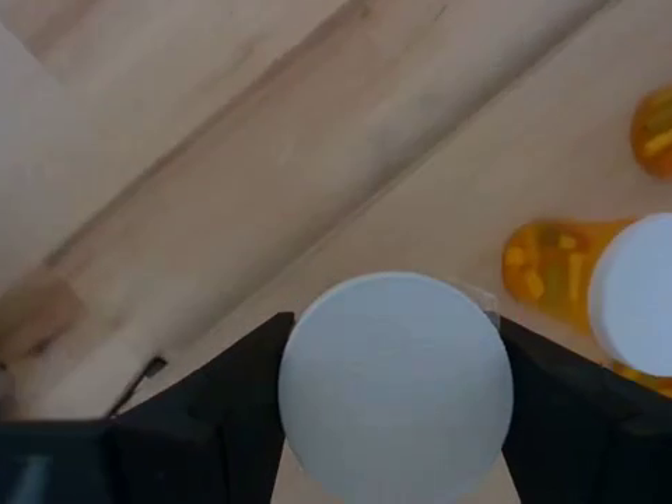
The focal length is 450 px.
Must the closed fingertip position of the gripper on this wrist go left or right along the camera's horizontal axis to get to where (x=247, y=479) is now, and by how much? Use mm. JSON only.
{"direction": "left", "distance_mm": 26}

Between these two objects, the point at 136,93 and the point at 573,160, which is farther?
the point at 136,93

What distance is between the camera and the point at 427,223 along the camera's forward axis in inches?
7.20

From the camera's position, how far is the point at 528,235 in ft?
0.580

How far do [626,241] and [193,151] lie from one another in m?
0.177

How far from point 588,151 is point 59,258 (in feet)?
0.788

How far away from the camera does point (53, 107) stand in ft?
0.668

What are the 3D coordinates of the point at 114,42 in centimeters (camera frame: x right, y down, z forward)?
(-9.8, -9.3, 20.3)

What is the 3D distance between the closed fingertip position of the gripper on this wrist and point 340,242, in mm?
75

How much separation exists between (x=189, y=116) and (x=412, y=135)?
0.347ft

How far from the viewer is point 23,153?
205mm

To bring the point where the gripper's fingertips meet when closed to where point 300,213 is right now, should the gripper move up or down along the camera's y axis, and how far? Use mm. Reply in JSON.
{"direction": "up", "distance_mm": 39}

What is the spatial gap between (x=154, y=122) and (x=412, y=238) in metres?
0.128

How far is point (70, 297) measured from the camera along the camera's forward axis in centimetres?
21.5

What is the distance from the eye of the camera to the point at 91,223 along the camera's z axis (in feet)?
0.695

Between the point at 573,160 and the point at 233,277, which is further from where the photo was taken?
the point at 233,277

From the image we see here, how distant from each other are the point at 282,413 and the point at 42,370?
18.9 centimetres

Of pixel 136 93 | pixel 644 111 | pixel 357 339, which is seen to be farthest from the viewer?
pixel 136 93

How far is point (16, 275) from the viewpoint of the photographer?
0.693ft

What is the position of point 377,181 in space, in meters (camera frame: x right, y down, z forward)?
(0.020, -0.035, 0.224)

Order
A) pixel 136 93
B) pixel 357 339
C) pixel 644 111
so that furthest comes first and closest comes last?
pixel 136 93 → pixel 644 111 → pixel 357 339

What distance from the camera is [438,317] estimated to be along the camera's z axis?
8.3cm

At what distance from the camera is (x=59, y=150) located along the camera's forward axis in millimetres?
206

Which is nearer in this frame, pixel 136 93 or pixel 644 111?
pixel 644 111

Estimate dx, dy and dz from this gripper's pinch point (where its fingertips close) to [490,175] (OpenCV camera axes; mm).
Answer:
(50, -51, 74)

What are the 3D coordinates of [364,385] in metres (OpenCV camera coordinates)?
(0.005, 0.025, 0.084)
